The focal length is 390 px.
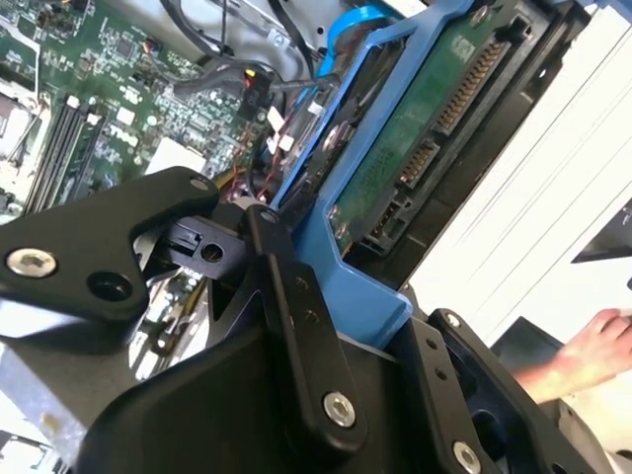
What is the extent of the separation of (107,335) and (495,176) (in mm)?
464

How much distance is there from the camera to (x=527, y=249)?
1.672 ft

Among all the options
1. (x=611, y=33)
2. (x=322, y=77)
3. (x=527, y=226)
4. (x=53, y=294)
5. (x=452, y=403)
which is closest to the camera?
(x=53, y=294)

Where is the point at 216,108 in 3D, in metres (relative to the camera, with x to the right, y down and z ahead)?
(-0.094, -0.123, 0.377)

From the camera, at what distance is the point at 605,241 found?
1.767ft

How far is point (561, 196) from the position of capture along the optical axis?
18.50 inches

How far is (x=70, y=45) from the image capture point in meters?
0.348

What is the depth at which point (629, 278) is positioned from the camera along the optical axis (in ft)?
2.151

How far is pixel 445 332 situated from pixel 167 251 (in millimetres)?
84

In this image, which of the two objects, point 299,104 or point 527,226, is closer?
point 299,104

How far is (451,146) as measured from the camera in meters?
0.108

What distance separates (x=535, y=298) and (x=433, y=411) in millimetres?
558

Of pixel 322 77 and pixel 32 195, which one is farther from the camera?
pixel 32 195

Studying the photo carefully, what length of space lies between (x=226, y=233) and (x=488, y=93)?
79mm

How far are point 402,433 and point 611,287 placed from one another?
30.28 inches

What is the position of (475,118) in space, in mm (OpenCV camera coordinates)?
(43, -32, 105)

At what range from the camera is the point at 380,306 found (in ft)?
0.359

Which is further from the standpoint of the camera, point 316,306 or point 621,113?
point 621,113

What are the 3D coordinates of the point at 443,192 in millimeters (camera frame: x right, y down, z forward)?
(37, -12, 112)

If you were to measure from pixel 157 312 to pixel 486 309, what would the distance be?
0.436 metres

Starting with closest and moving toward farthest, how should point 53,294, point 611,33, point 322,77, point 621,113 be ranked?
point 53,294, point 322,77, point 611,33, point 621,113

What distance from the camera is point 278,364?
2.90 inches

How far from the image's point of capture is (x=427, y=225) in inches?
4.49
